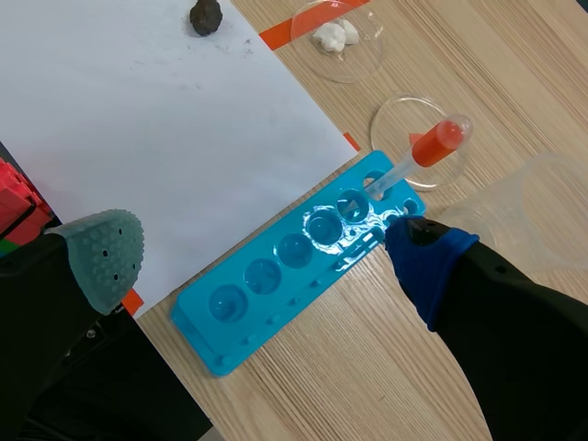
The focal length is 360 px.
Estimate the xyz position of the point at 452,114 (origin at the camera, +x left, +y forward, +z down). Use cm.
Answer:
(-15.0, 35.1, -10.3)

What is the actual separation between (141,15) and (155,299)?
235 millimetres

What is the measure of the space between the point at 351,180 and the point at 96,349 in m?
0.200

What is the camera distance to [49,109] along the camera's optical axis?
10.21 inches

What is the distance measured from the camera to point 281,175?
292 mm

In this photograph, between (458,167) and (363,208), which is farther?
(458,167)

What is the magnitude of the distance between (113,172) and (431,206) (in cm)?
26.1

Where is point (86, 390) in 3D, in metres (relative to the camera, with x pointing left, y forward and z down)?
(0.137, 0.228, 0.111)

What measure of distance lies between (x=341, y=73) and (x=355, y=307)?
0.210 metres

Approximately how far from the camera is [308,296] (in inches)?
9.66

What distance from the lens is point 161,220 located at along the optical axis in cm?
25.9

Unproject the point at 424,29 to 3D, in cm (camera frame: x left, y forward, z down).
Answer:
(-13.1, 37.4, -19.8)

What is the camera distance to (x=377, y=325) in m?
0.279

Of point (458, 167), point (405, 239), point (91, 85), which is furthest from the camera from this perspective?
point (458, 167)

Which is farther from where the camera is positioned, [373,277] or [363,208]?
[373,277]

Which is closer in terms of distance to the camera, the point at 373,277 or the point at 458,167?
the point at 373,277

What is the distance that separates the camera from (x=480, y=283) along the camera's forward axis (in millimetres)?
83

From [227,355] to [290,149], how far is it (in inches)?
6.52

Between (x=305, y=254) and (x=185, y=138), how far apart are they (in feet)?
0.444

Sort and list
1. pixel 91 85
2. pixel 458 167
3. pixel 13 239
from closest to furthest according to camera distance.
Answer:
1. pixel 13 239
2. pixel 91 85
3. pixel 458 167

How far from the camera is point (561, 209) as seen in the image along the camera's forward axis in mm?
356

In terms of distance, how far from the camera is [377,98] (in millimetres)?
335

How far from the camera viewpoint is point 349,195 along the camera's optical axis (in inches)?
9.47
